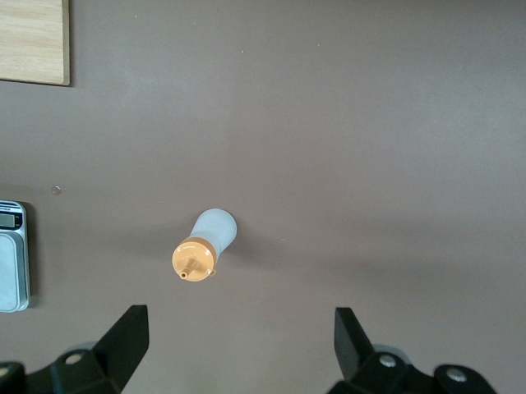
Query: what's the side-to-side gap from the fingers to the bottle
Result: left by 7.4 centimetres
Query: Distance from the jaw tips to the bottle along the approach axis?
Result: 22.4 centimetres
